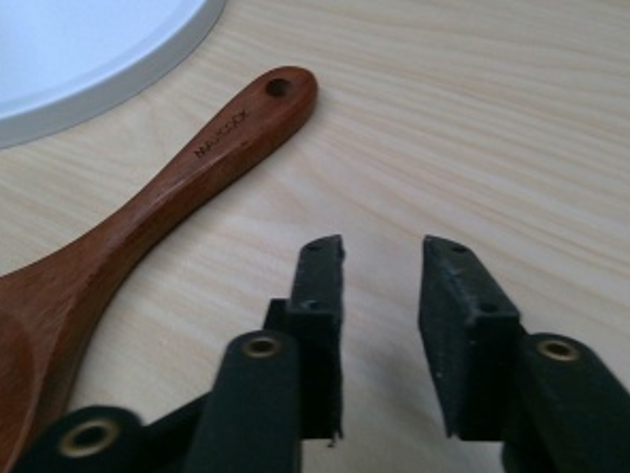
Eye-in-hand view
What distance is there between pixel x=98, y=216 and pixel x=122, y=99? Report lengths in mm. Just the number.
55
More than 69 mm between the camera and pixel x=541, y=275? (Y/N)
Y
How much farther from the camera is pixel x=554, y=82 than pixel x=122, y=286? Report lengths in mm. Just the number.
40
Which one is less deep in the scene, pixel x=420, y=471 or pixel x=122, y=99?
pixel x=420, y=471
